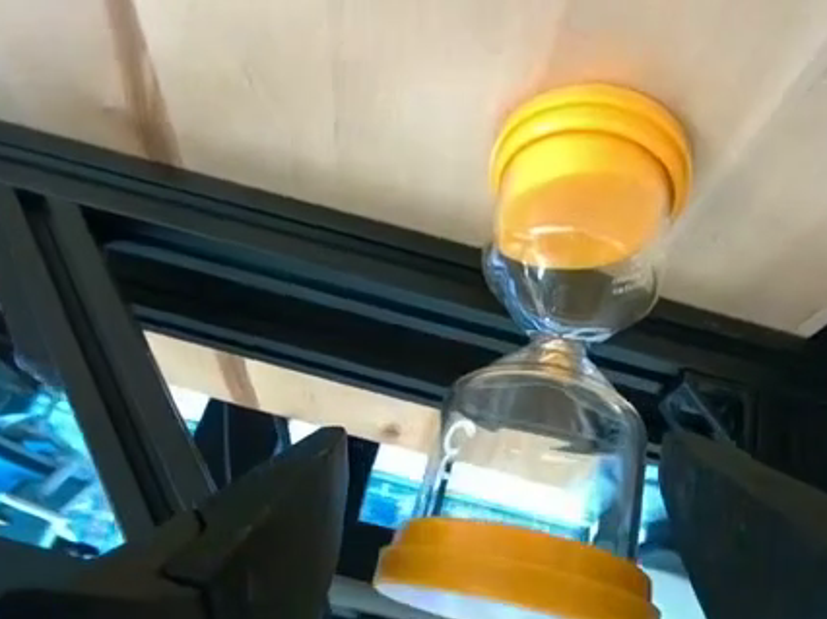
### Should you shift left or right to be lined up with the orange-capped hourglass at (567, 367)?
Right.

